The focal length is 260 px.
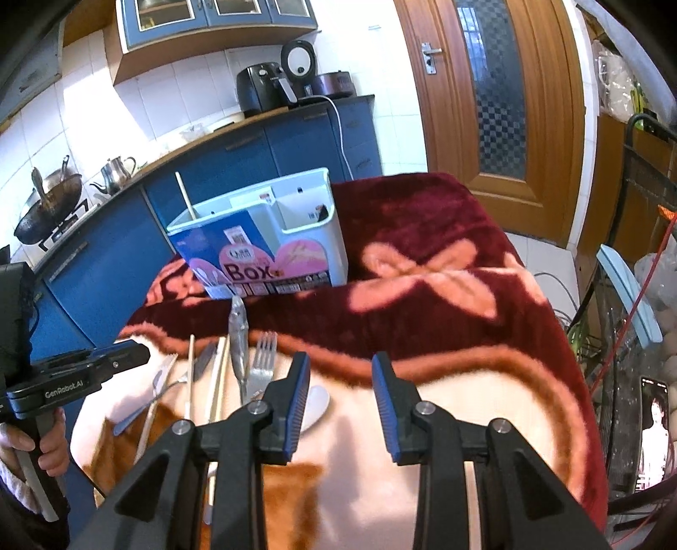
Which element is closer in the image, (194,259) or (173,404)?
(173,404)

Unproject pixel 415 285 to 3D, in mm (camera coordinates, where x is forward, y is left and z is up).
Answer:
(241, -73, 8)

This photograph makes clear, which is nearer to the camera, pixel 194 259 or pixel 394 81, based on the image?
pixel 194 259

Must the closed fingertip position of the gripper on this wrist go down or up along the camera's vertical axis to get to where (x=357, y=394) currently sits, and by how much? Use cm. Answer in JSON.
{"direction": "down", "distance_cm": 3.6}

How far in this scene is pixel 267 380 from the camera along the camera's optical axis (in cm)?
19.5

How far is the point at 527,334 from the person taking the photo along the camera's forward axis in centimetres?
17.0

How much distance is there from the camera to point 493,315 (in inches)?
7.64

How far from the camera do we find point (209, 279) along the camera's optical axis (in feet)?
0.926

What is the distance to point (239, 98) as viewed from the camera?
2.987 feet

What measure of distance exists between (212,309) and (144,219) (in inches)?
19.64

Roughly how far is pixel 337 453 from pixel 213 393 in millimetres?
120

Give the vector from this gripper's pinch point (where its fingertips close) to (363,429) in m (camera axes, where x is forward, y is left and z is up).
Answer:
(0.027, -0.015, -0.054)

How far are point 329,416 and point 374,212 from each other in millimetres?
302

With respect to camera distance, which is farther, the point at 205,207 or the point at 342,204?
the point at 342,204

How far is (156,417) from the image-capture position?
0.621ft

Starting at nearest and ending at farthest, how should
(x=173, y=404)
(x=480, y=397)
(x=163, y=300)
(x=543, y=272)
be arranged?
(x=480, y=397)
(x=173, y=404)
(x=163, y=300)
(x=543, y=272)

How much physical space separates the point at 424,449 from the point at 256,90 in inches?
49.96

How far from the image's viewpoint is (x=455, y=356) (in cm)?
17.8

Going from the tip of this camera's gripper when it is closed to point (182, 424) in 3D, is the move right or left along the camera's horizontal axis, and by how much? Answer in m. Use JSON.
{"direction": "left", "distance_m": 0.050}

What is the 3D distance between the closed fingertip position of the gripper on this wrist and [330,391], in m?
0.066

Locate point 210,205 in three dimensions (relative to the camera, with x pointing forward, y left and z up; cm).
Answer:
(28.4, 16.2, 11.0)

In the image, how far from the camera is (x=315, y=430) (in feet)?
0.530

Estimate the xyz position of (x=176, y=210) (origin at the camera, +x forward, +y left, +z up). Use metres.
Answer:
(0.608, 0.466, 0.239)

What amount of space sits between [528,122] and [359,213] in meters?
1.143

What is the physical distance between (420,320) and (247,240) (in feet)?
0.563

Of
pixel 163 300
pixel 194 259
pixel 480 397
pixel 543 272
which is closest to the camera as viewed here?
pixel 480 397

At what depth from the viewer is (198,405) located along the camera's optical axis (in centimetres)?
19.4
